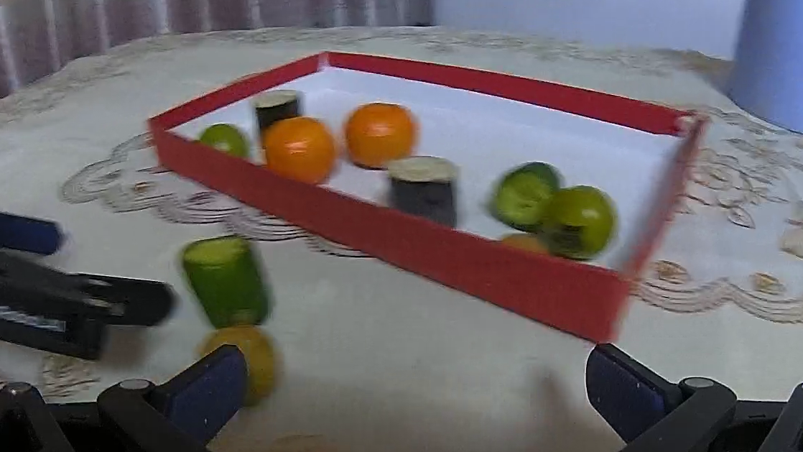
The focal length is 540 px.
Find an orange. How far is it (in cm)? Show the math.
Location: (380, 131)
Opposite edges: (345, 135), (416, 135)
Apparent size = 416 − 345 = 71 px
Actual size ≈ 4.2 cm
Depth = focal length × actual size ÷ apparent size = 540 × 4.2 ÷ 71 = 31.9 cm
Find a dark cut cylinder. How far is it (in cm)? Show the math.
Location: (420, 180)
Opposite edges: (390, 191), (455, 192)
Apparent size = √((455 − 390)² + (192 − 191)²) = 65 px
Actual size ≈ 3.0 cm
Depth = focal length × actual size ÷ apparent size = 540 × 3.0 ÷ 65 = 24.9 cm
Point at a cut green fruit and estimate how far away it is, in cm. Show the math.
Location: (523, 192)
Opposite edges: (507, 225), (539, 162)
Apparent size = √((539 − 507)² + (225 − 162)²) = 71 px
Actual size ≈ 3.5 cm
Depth = focal length × actual size ÷ apparent size = 540 × 3.5 ÷ 71 = 26.6 cm
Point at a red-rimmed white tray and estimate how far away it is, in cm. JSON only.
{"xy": [488, 121], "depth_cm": 38.1}
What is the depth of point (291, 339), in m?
0.21
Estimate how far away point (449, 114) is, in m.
0.40
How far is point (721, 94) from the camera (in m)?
0.47
